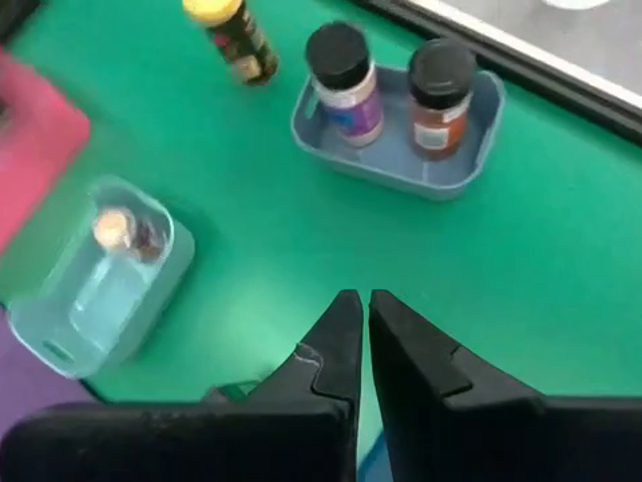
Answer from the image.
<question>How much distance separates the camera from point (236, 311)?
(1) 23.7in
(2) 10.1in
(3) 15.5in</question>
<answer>3</answer>
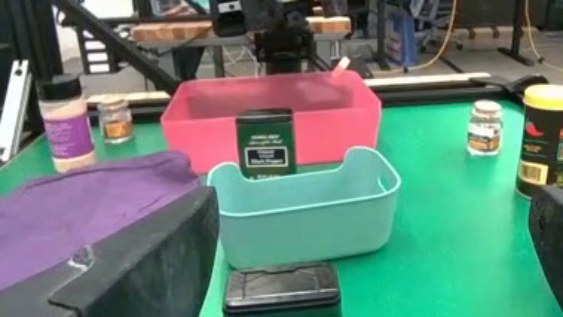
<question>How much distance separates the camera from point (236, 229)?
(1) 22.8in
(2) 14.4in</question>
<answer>2</answer>
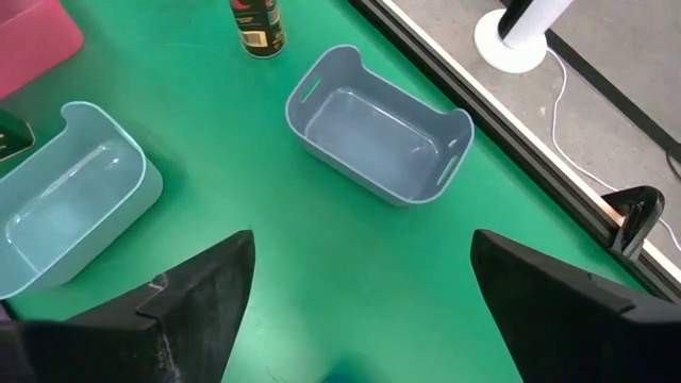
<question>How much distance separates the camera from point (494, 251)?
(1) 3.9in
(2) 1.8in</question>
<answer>1</answer>
